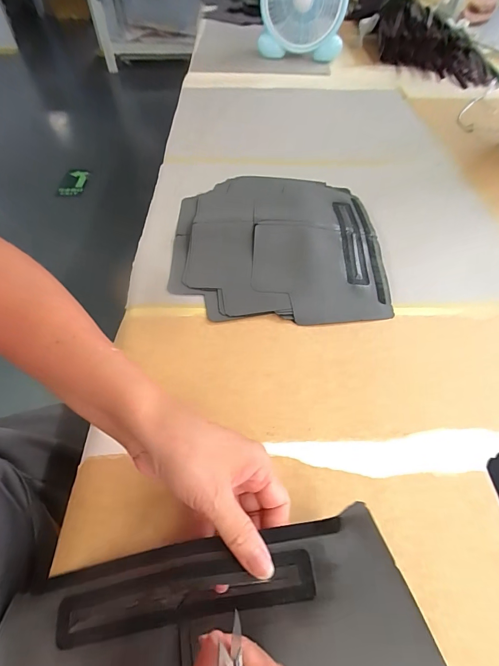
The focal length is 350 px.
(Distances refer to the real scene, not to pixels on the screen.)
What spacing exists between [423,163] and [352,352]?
40.6cm

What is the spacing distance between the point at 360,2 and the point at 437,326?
3.682 feet

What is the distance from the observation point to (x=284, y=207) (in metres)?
0.489

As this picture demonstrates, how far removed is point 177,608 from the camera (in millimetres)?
239

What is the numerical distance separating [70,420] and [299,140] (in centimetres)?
96.2

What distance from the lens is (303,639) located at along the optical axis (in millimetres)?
218

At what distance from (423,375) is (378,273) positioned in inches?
5.60

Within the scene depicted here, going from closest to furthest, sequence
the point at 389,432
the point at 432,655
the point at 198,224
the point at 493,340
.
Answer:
1. the point at 432,655
2. the point at 389,432
3. the point at 493,340
4. the point at 198,224

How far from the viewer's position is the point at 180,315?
1.343ft

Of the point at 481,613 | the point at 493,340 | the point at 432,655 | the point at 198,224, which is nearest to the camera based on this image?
the point at 432,655

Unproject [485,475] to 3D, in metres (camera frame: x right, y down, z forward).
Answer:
(0.207, 0.125, 0.305)

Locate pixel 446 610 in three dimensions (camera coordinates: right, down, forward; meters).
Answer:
(0.141, 0.198, 0.249)

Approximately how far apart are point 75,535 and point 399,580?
0.236 meters

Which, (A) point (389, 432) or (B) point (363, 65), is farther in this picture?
(B) point (363, 65)

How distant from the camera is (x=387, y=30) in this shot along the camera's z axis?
79.4 cm

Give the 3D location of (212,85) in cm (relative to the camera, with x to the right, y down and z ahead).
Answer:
(-8.9, -60.2, 84.7)

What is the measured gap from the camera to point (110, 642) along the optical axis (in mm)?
231

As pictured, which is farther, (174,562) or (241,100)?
(241,100)

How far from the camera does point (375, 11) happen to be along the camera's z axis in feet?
2.877

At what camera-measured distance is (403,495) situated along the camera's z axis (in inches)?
11.54

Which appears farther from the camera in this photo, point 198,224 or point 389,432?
point 198,224

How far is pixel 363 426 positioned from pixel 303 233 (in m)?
0.263

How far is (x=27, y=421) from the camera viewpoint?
1.461ft
